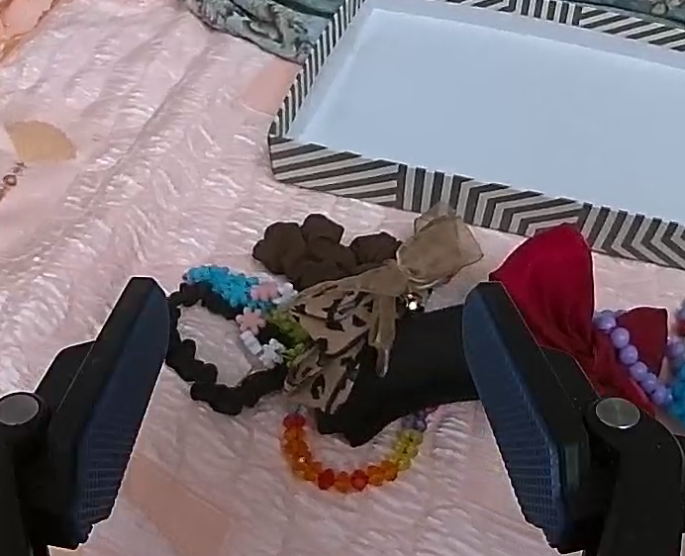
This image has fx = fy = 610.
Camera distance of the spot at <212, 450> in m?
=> About 0.249 m.
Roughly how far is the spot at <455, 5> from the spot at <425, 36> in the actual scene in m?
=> It comes to 0.042 m.
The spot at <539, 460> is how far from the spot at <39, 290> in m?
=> I get 0.257 m.
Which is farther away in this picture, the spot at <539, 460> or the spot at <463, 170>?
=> The spot at <463, 170> is the farther one.
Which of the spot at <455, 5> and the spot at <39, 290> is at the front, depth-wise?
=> the spot at <39, 290>
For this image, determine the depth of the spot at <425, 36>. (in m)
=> 0.460 m, roughly.
